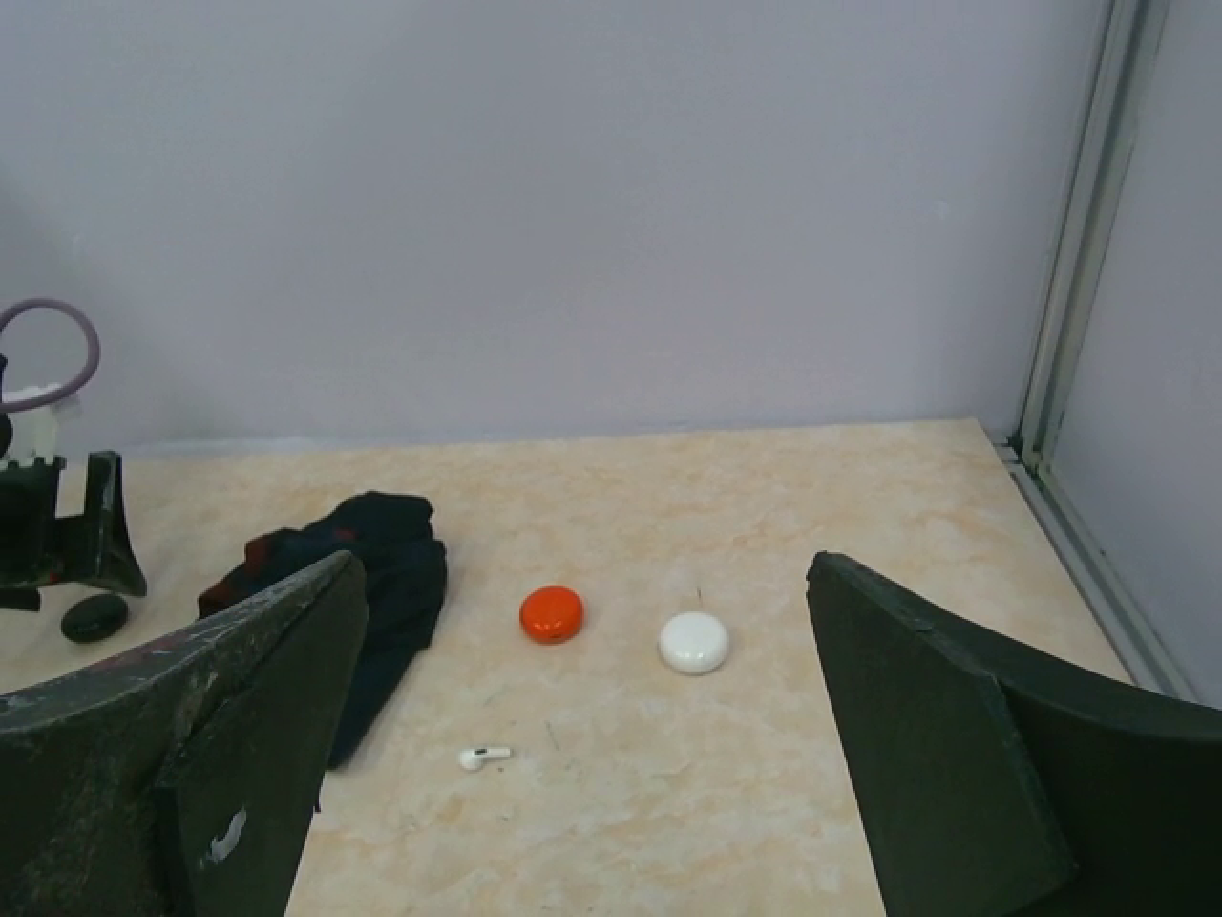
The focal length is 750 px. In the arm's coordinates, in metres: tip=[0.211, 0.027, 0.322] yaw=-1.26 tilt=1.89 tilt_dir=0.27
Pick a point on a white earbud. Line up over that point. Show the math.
White earbud: at (472, 759)
Going straight down, the gripper lands: below the image
Error right in the image ≈ -0.117 m
Error up in the image ≈ 0.190 m
Image right, in the arm's axes = (cos(yaw), sin(yaw)) = (cos(-1.26), sin(-1.26)) = (0.306, -0.952)
Image up, in the arm's axes = (-sin(yaw), cos(yaw)) = (0.952, 0.306)
Move = error right × image right + error up × image up = -0.117 × (0.306, -0.952) + 0.190 × (0.952, 0.306) = (0.145, 0.170) m
Target = tip + move = (0.211, 0.027) + (0.145, 0.170) = (0.356, 0.197) m
Distance to move = √(0.145² + 0.170²) = 0.223 m
Lined up before the move (within 0.02 m)? 0.223 ≥ 0.02, so no
